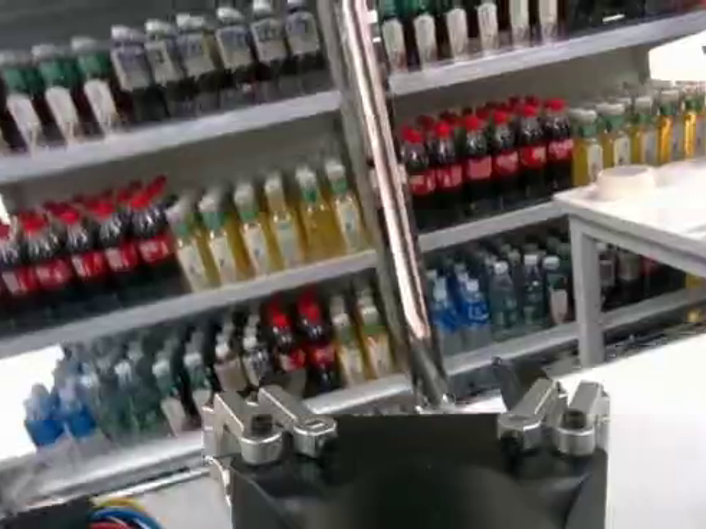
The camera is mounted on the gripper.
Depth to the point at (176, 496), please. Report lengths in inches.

14.3

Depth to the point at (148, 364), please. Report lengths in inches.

46.8

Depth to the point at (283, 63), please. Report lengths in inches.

41.3

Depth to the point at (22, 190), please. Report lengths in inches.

52.1

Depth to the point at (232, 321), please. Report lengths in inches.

50.5

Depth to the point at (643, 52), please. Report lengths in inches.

54.9

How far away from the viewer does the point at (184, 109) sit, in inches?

41.6

